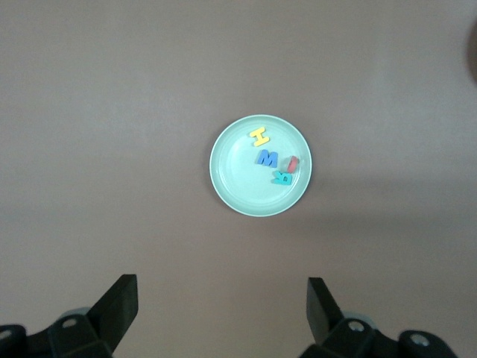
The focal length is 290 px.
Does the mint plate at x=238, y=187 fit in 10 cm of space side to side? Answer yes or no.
no
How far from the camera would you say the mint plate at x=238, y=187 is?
59 cm
